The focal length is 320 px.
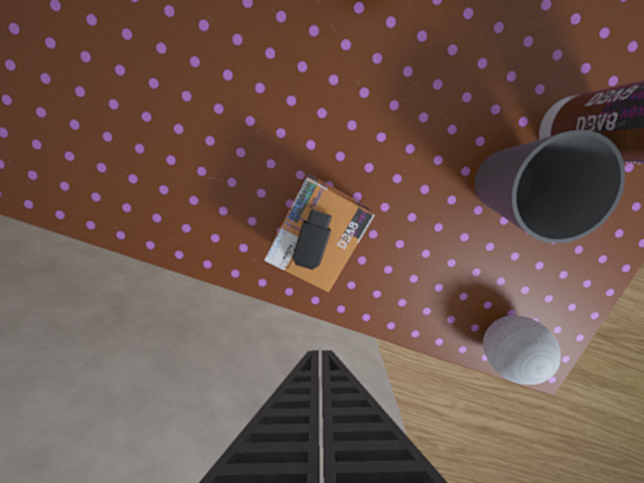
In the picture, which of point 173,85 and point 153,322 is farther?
point 153,322

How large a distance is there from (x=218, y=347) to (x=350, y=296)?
19.07 inches

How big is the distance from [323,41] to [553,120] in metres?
0.216

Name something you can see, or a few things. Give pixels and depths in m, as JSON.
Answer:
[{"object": "plug", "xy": [312, 239], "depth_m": 0.258}, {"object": "ball", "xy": [521, 349], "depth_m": 0.297}, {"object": "box", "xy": [339, 238], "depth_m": 0.270}, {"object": "cup", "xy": [554, 184], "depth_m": 0.285}]

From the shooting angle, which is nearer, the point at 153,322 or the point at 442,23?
the point at 442,23

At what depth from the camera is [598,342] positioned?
4.302ft

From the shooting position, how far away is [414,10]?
27.2cm

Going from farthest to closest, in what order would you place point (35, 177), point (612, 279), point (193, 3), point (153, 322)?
point (153, 322)
point (612, 279)
point (35, 177)
point (193, 3)

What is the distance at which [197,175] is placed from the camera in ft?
1.004

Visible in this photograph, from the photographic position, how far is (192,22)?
0.272 metres

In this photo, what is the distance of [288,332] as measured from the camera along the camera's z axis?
0.867m

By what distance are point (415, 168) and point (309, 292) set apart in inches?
6.53

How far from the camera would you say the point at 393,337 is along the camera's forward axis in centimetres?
35.7

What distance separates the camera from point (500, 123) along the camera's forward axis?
29.8 cm

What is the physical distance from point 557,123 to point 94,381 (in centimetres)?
71.5

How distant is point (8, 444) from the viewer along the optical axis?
1.317ft

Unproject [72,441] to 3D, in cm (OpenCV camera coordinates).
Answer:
(-33.8, 27.1, 43.1)

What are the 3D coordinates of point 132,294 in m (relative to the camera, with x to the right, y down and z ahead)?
(-0.463, 0.129, 0.775)
